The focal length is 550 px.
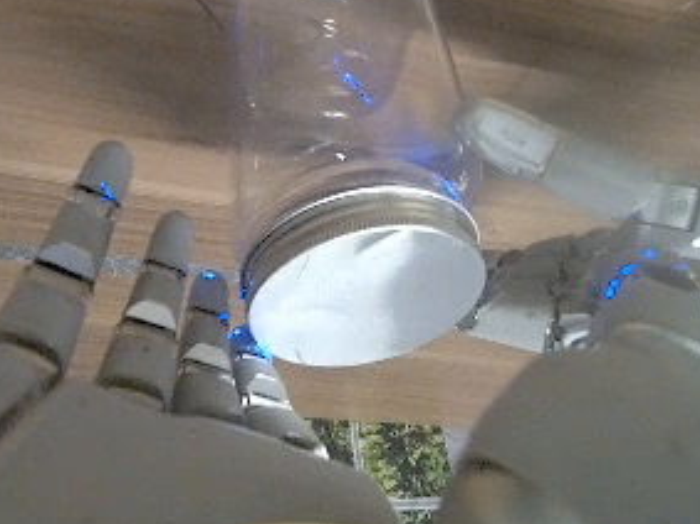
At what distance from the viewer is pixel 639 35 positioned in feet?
0.927

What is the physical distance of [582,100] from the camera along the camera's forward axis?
12.17 inches

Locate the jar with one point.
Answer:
(332, 43)

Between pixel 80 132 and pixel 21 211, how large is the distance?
0.082 metres

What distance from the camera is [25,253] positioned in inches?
14.37

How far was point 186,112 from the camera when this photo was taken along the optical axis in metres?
0.289

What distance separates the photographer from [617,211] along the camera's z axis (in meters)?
0.189

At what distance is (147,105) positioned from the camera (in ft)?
0.929

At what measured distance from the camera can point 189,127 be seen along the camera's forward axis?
29.7 centimetres

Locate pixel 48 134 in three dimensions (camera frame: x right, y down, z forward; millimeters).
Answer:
(-165, -64, 292)

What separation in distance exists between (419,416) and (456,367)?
0.130 metres

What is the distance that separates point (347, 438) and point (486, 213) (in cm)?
35.4

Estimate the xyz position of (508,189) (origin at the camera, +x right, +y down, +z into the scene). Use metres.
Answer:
(0.097, -0.041, 0.359)

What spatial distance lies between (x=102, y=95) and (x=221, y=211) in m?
0.099

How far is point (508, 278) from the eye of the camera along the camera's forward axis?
0.246 meters

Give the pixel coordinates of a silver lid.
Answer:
[367,290]
